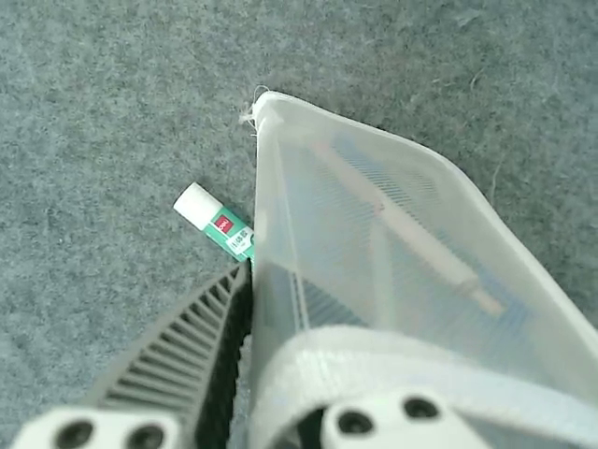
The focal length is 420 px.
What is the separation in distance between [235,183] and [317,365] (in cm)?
18.0

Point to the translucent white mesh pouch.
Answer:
(374, 243)

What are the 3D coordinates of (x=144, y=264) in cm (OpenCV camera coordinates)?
(-9.1, 2.4, 25.1)

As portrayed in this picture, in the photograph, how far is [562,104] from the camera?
0.906 feet

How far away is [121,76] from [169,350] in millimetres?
201

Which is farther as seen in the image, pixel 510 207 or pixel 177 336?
pixel 510 207

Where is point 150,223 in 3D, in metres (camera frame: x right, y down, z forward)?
(-0.087, -0.001, 0.250)

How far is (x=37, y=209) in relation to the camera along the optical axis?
242 millimetres

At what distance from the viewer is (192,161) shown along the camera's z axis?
25.0cm

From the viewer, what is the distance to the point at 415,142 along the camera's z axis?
266 millimetres

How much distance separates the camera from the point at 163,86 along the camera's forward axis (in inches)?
9.67

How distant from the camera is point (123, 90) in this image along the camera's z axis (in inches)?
9.58

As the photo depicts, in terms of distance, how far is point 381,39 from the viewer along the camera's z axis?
259mm

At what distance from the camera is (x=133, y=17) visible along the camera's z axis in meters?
0.241

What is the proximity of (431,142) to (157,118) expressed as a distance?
16.8 cm

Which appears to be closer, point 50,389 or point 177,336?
point 177,336

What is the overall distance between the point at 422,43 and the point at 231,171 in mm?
142
